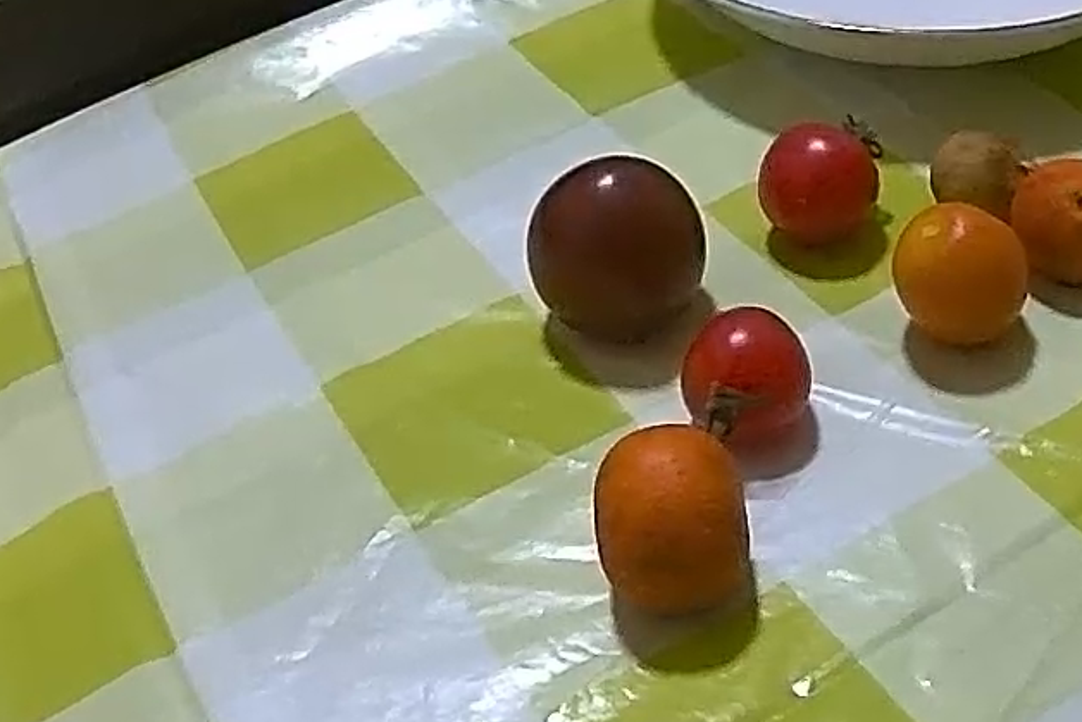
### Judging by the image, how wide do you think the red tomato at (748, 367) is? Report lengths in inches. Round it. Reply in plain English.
A grasp on the red tomato at (748, 367) requires a jaw opening of about 1 in.

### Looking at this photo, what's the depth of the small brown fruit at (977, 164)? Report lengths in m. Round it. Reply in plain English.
Seen from the camera, the small brown fruit at (977, 164) lies at a depth of 0.31 m.

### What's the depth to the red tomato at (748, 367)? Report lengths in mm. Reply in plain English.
In this image, the depth of the red tomato at (748, 367) is roughly 272 mm.

